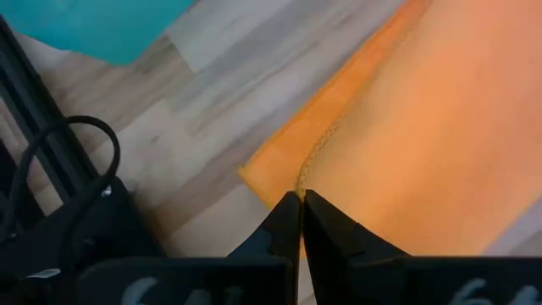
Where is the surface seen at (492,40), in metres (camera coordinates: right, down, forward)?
(0.143, -0.075, 0.177)

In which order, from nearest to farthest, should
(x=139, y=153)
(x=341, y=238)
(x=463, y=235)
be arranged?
(x=341, y=238) → (x=463, y=235) → (x=139, y=153)

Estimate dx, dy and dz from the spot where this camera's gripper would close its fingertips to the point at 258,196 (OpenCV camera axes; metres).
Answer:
(-0.020, 0.009, 0.083)

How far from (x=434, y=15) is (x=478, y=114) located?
0.073 metres

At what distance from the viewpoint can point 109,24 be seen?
173 mm

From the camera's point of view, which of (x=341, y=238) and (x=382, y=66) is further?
(x=382, y=66)

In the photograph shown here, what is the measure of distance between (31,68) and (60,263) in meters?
0.161

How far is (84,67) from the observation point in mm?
216

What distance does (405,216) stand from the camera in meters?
0.176

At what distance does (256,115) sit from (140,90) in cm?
9.3

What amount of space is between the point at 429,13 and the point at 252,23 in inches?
4.84

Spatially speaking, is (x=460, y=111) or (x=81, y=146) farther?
(x=81, y=146)

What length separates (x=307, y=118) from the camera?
189mm

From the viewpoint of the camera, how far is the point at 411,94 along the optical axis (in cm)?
18.0

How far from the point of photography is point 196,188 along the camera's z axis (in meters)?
0.199

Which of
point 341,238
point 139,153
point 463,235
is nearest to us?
point 341,238

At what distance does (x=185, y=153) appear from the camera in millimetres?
201

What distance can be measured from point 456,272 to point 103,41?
21.8 centimetres

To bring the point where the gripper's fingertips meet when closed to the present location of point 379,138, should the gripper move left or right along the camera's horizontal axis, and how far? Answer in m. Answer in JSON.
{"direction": "right", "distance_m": 0.060}

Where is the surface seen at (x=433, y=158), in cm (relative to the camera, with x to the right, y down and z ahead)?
(10.4, 0.2, 17.7)

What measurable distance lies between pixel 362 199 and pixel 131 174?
167mm

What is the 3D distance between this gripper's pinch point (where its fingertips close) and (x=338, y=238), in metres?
0.044

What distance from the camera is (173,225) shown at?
7.84 inches

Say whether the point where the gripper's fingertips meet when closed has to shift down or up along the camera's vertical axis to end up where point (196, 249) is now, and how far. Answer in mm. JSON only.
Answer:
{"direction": "down", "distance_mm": 48}

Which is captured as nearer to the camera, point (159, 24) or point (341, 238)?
point (341, 238)

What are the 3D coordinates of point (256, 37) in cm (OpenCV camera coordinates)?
(-1.3, -8.7, 20.1)

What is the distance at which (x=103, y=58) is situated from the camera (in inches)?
7.48
